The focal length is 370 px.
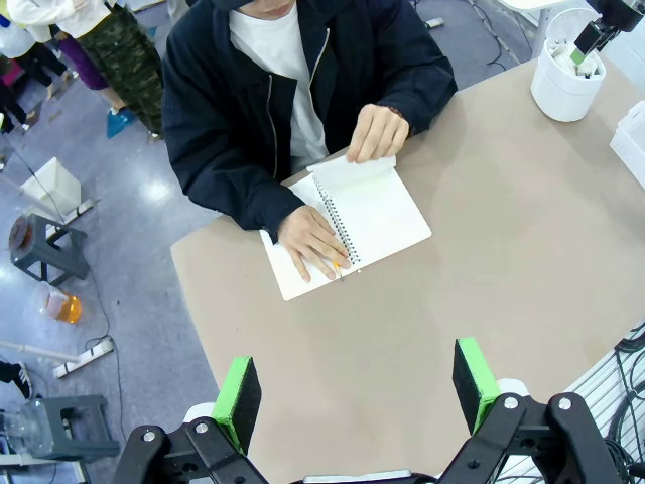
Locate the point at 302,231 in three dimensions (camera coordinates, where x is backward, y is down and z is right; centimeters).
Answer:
(-58.7, -2.5, -2.9)

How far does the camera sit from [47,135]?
8.089 feet

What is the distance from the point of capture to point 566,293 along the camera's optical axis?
20.55 inches

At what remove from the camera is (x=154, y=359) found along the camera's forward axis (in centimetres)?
157.3

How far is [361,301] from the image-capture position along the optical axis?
1.948ft

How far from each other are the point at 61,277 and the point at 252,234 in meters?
1.785

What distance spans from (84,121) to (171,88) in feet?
8.309

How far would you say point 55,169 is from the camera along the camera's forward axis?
1817 mm

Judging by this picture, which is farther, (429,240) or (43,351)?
(43,351)

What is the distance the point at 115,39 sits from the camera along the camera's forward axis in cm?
126.2

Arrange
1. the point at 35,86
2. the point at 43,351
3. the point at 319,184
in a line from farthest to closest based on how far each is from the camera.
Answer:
the point at 35,86, the point at 43,351, the point at 319,184

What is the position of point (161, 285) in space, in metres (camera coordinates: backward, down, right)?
(-1.700, 0.195, -0.796)

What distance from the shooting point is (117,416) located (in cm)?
149.8

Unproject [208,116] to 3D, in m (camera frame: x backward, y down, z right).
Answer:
(-0.603, -0.233, -0.202)

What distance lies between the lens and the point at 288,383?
57.0 centimetres

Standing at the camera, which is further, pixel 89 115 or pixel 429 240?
pixel 89 115

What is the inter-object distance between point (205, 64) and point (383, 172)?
379mm

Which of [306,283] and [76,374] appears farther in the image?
[76,374]

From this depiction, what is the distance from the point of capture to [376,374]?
1.800 feet

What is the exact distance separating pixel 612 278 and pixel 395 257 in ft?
1.358

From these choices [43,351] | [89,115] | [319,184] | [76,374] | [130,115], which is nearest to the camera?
[319,184]

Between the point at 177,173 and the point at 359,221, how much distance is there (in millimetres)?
346

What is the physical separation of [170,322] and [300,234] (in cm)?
129.8
